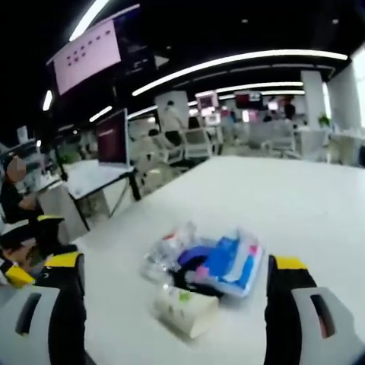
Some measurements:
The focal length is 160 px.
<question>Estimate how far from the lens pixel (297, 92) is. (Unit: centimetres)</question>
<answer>Maybe 377 cm.</answer>
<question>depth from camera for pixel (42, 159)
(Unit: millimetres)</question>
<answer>Estimated at 3153 mm.</answer>
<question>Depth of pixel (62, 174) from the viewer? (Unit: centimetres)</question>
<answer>About 122 cm from the camera.</answer>
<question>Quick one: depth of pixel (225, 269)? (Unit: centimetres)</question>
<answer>It's 24 cm away.</answer>
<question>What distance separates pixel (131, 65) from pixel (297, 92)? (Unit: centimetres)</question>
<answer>It's about 587 cm.</answer>
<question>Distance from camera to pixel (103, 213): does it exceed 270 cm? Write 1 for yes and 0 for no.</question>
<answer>0</answer>
